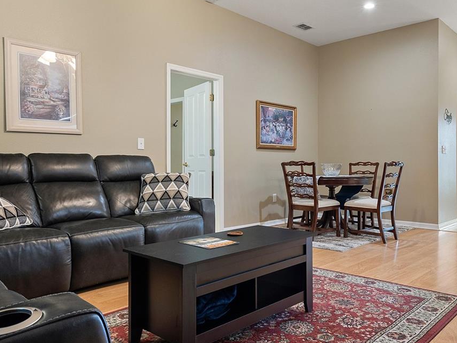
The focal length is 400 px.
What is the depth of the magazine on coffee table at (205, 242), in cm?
216.8
